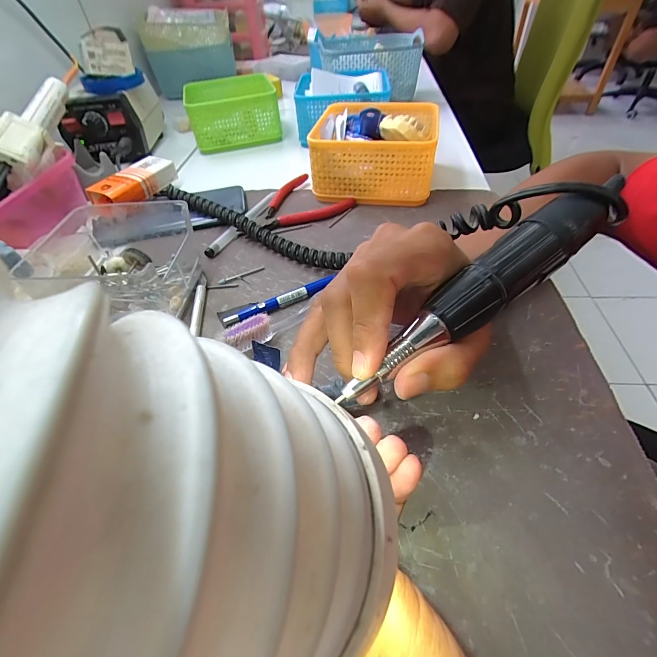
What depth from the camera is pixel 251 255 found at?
33.1 cm

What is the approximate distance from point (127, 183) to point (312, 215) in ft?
0.689

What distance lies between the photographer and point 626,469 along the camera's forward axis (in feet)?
0.596

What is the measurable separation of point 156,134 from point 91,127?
122 mm

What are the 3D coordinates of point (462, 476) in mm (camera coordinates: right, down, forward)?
(71, 78, 185)

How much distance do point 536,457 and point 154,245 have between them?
36.5cm

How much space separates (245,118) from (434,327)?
47.9 centimetres

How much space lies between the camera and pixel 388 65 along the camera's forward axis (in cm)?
56.4

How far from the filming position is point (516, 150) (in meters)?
1.203

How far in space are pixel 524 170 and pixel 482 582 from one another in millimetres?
1395

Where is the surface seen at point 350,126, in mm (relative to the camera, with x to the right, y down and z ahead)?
(26, -238, 411)

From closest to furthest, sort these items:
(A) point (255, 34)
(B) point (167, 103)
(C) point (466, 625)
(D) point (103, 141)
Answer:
(C) point (466, 625), (D) point (103, 141), (B) point (167, 103), (A) point (255, 34)

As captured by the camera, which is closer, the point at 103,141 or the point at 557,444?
the point at 557,444

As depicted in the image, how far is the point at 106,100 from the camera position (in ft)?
1.470

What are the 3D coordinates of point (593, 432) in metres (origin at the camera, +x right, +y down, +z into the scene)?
(0.149, 0.058, 0.196)

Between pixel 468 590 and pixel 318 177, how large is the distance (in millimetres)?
360

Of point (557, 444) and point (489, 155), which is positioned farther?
point (489, 155)

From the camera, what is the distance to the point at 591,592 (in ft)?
0.491

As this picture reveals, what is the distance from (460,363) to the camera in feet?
0.501

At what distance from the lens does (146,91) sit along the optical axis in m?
0.533

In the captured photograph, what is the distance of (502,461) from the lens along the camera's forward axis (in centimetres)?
18.8

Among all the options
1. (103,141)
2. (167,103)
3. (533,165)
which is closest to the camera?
(103,141)

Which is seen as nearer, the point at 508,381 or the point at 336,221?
the point at 508,381
